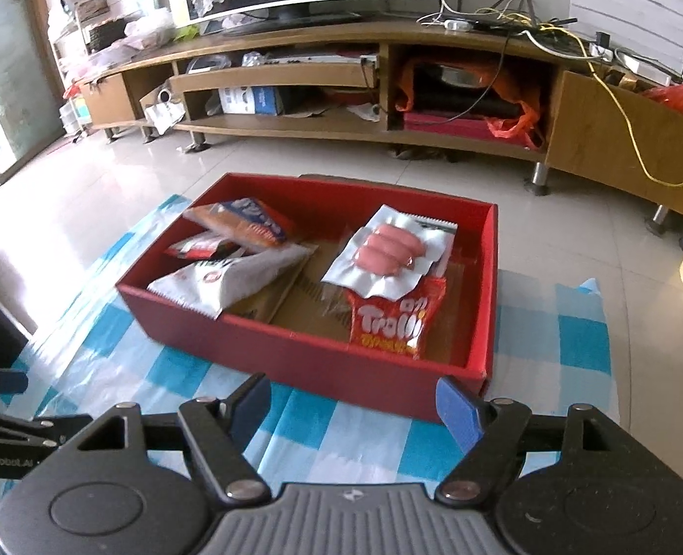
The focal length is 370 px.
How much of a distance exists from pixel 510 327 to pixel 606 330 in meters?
0.100

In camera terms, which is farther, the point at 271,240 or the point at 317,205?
the point at 317,205

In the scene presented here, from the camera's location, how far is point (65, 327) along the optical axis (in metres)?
0.324

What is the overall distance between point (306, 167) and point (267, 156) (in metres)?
0.166

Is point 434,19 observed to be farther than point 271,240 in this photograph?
Yes

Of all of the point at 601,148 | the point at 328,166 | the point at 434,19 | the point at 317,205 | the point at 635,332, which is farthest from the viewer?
the point at 328,166

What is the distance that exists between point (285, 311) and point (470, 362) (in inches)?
6.37

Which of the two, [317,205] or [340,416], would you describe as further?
[317,205]

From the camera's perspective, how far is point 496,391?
248 millimetres

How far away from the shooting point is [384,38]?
0.702 meters

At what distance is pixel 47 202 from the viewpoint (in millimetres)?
1236

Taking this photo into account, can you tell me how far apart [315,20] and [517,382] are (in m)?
1.056

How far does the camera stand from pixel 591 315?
11.20 inches

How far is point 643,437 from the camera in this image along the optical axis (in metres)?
0.406

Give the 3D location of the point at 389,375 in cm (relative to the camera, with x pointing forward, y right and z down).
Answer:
(20.8, 2.8, 5.7)

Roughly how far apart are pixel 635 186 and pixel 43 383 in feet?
3.545

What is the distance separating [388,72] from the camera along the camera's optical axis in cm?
75.6

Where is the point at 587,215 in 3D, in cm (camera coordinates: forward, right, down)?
(78.6, 63.4, -17.0)

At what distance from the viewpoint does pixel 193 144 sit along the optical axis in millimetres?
1223

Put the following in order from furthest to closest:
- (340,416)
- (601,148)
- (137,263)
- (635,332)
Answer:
(601,148)
(635,332)
(137,263)
(340,416)

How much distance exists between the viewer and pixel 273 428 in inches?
9.58

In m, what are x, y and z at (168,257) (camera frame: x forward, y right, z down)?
(0.309, -0.157, -0.019)

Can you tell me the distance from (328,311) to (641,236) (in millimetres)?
910
